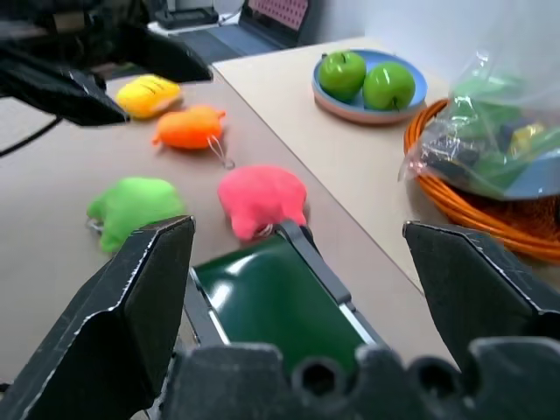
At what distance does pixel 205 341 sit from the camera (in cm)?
21.6

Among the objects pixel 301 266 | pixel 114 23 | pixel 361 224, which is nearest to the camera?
pixel 114 23

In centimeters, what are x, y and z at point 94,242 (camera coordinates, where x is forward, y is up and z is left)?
(34.7, -3.5, 18.3)

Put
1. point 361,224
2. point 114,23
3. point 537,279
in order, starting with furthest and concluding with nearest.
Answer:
1. point 361,224
2. point 114,23
3. point 537,279

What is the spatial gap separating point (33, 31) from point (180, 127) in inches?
10.48

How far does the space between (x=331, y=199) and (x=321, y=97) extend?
205 millimetres

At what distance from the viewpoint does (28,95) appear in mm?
155

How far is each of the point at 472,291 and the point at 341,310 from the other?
6.79 inches

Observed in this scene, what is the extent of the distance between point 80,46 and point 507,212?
409 mm

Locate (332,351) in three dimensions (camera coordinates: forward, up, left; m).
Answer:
(0.216, -0.090, -0.036)

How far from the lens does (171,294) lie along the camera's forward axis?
8.2 centimetres

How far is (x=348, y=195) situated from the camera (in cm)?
41.3

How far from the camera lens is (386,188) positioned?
1.387 ft

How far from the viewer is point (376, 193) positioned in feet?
1.363

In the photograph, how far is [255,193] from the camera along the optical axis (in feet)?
1.132

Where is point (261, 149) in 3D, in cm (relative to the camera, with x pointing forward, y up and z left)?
(47.4, 8.1, 2.0)

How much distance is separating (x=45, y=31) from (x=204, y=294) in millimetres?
179

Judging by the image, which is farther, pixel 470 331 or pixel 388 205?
pixel 388 205

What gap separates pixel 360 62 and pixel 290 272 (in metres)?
0.389

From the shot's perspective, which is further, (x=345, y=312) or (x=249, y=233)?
(x=249, y=233)

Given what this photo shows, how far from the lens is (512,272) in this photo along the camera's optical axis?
0.065 m

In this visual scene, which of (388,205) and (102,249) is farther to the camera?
(388,205)

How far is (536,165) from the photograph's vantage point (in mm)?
318
